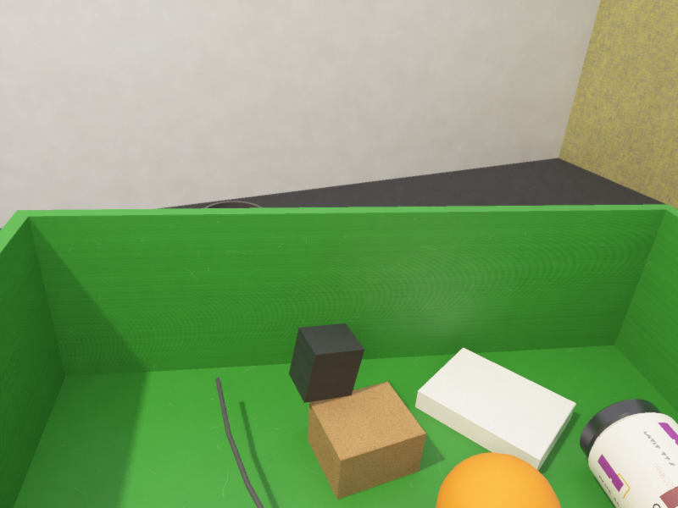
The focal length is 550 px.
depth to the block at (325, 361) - 425 mm
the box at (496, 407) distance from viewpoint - 488 mm
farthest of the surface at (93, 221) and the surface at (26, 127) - the surface at (26, 127)
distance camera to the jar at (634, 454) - 396 mm
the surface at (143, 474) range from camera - 429 mm
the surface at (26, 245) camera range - 433 mm
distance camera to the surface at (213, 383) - 523 mm
